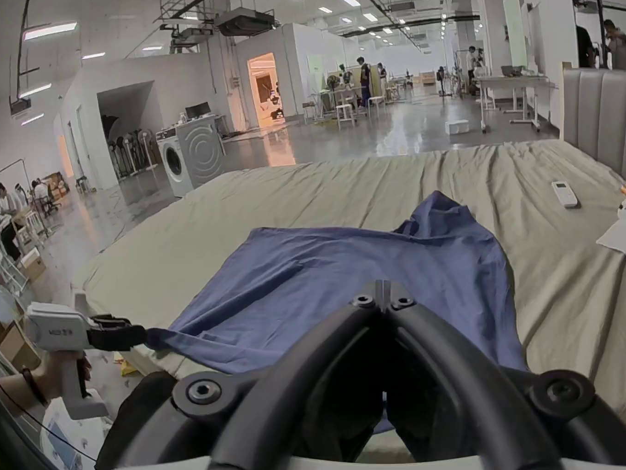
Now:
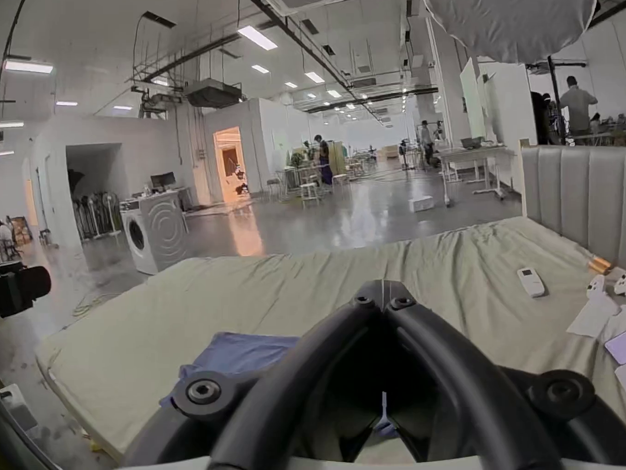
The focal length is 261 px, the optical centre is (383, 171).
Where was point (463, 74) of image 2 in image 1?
[506, 1]
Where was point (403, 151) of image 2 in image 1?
[441, 77]
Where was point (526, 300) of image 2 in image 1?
[559, 209]
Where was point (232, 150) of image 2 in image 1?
[266, 76]
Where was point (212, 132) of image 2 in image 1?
[246, 60]
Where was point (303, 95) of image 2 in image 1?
[338, 20]
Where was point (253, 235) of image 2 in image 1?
[288, 157]
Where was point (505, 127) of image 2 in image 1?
[547, 58]
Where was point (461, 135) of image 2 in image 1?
[501, 62]
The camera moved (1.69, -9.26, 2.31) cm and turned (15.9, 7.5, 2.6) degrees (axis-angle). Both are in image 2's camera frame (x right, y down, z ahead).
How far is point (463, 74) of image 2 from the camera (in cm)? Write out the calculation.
Match in image 1: (506, 1)
Lens distortion: too large to triangulate
Depth ≈ 448.5 cm
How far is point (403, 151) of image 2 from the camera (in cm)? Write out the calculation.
Match in image 1: (441, 77)
Lens distortion: small
Without the rotation = (441, 77) rotated by (-15.9, -7.5, -2.6) degrees = (401, 153)
Parallax in x = 401 − 403 = -2 px, too small to triangulate
Depth ≈ 769.3 cm
